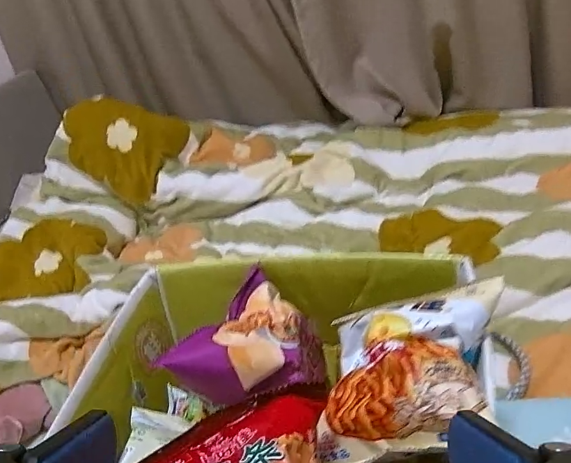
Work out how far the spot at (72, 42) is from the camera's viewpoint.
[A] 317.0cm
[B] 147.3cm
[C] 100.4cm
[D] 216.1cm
B

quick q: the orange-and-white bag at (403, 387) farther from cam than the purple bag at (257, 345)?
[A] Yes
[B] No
B

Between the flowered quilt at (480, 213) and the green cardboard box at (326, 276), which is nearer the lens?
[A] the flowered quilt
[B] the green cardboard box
B

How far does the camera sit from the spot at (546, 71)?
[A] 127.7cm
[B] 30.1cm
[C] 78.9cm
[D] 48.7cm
A

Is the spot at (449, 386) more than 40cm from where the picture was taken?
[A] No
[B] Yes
A

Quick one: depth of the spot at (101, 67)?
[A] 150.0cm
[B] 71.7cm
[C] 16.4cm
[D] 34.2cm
A

